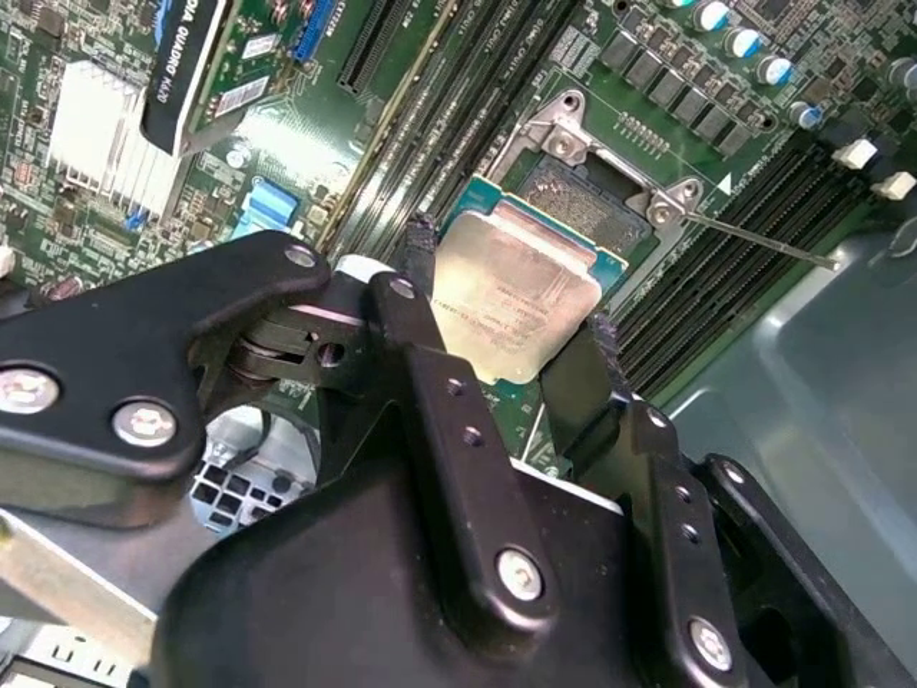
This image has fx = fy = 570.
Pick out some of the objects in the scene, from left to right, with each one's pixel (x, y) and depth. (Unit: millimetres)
silver heat sink: [98, 142], 204 mm
green motherboard: [370, 116], 202 mm
black memory slot: [378, 29], 185 mm
metal CPU socket: [510, 290], 142 mm
black memory slot: [714, 290], 229 mm
cylindrical capacitor: [740, 42], 177 mm
cylindrical capacitor: [771, 70], 180 mm
cylindrical capacitor: [807, 116], 187 mm
white plastic connector: [856, 156], 183 mm
white plastic connector: [899, 185], 187 mm

